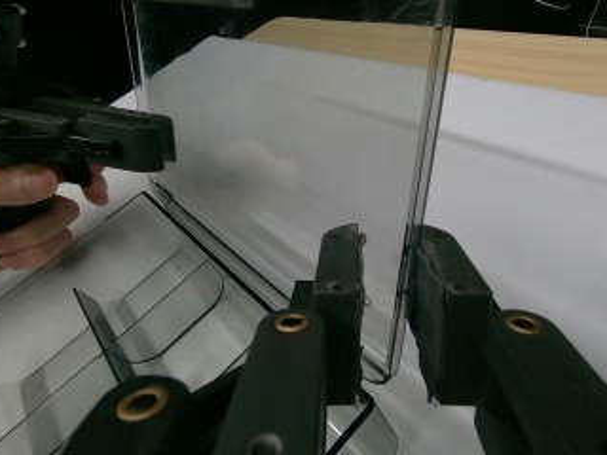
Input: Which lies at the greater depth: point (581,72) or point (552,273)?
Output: point (581,72)
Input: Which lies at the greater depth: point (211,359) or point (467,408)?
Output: point (211,359)
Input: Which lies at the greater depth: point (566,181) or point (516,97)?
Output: point (516,97)
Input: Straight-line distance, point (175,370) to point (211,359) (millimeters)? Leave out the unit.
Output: 19
